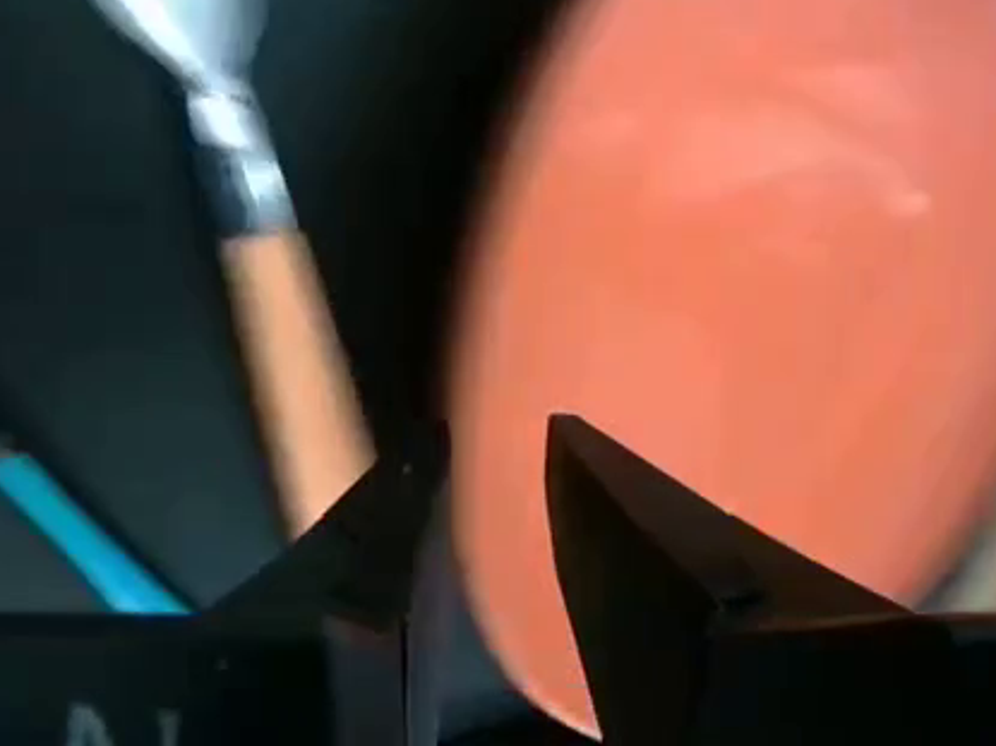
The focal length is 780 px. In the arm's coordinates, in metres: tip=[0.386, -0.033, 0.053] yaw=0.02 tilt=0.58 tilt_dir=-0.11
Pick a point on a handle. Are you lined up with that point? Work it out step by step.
Handle: at (298, 370)
Spot straight below the gripper: (330, 333)
Gap right in the image: about -0.008 m
Gap up in the image: about -0.005 m
Image right, in the arm's axes = (cos(yaw), sin(yaw)) = (cos(0.02), sin(0.02)) = (1.000, 0.020)
Image up, in the arm's axes = (-sin(yaw), cos(yaw)) = (-0.020, 1.000)
Move = gap right * image right + gap up * image up = -0.008 * (1.000, 0.020) + (-0.005) * (-0.020, 1.000) = (-0.008, -0.005) m
New position = tip + move = (0.386, -0.033) + (-0.008, -0.005) = (0.378, -0.038) m
Distance to move = sqrt((-0.008)^2 + (-0.005)^2) = 0.009 m
Lined up (within 0.02 m)? 0.009 < 0.02, so yes
